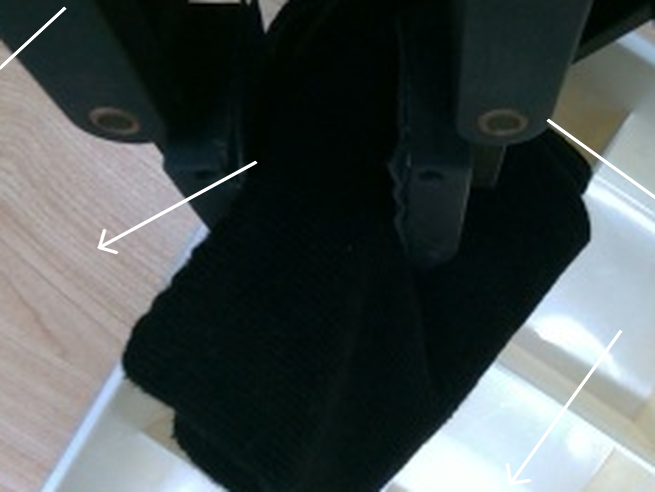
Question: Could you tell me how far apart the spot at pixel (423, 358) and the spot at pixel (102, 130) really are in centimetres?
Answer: 5.4 cm

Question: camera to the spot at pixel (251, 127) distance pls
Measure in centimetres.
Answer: 8.2 cm

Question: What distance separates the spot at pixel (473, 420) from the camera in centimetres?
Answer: 18.2 cm

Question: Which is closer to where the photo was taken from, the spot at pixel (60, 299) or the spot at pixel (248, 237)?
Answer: the spot at pixel (248, 237)

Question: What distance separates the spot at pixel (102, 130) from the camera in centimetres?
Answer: 7.5 cm

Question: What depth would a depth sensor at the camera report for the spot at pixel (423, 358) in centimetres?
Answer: 9.3 cm

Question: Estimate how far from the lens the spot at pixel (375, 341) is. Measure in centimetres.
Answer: 8.9 cm

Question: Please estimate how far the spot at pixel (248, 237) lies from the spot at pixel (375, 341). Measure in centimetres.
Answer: 2.4 cm

